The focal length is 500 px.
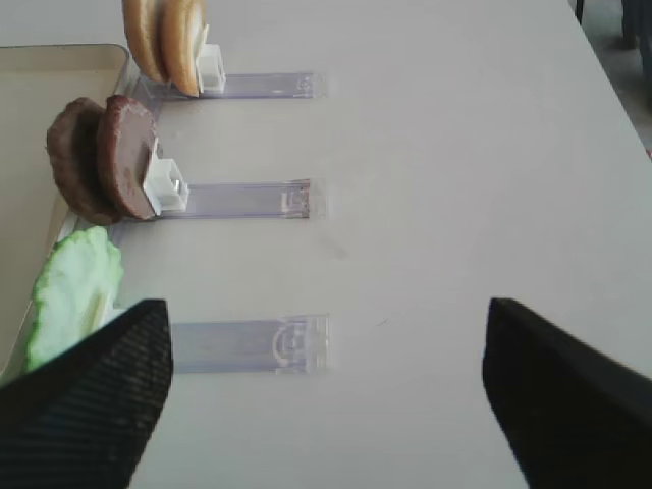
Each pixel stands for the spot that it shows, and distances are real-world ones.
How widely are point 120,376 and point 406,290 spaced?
28.0cm

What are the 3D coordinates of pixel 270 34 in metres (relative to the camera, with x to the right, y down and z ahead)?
(-0.065, -0.215, 0.554)

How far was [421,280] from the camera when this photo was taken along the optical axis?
0.36m

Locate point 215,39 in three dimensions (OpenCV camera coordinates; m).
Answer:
(-0.124, -0.207, 0.548)

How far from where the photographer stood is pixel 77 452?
0.08 meters

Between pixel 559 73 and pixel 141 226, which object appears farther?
pixel 559 73

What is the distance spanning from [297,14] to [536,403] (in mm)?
560

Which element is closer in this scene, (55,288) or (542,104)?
(55,288)

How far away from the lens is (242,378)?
0.32 meters

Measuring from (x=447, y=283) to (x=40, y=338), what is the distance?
0.836 ft

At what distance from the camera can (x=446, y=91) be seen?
0.49 meters

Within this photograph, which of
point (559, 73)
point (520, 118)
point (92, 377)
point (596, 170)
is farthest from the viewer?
point (559, 73)

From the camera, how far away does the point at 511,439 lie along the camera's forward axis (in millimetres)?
109

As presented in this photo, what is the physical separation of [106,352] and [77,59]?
515 mm

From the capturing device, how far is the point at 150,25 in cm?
42.2

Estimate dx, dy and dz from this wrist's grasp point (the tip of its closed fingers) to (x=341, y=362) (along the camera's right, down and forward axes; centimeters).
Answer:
(0.9, 6.3, 20.5)

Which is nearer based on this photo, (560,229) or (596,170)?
(560,229)

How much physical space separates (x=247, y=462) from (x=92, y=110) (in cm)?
26.1

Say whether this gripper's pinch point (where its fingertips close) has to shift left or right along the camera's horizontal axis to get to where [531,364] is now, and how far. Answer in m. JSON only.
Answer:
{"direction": "right", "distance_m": 0.040}

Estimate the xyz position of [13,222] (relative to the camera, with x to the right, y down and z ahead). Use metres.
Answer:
(-0.252, -0.005, 0.402)

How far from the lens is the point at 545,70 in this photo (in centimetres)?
50.8

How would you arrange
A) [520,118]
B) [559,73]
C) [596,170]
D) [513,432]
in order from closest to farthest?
[513,432]
[596,170]
[520,118]
[559,73]

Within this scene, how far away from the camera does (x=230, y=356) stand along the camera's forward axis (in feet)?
1.09

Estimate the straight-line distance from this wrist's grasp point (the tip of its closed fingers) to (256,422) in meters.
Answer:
0.21

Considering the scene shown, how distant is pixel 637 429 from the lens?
6.7 centimetres

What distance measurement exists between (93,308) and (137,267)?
8.4cm

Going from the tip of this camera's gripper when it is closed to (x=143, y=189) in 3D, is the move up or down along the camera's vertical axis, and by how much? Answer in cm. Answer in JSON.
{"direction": "up", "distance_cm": 5.3}
